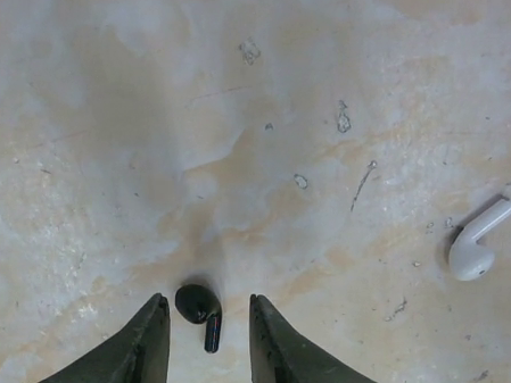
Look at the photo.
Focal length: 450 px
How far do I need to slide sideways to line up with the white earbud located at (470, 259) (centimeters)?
right: 9.4
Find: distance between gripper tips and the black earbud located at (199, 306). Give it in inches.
0.9
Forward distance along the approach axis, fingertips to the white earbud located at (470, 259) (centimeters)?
1.9
